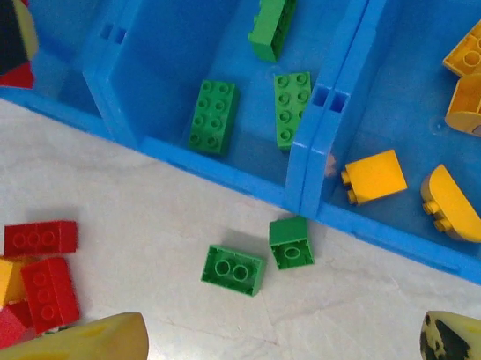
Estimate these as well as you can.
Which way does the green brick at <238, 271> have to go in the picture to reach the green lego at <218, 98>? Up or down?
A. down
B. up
B
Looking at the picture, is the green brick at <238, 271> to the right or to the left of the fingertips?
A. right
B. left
B
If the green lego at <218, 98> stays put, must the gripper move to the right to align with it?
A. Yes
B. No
B
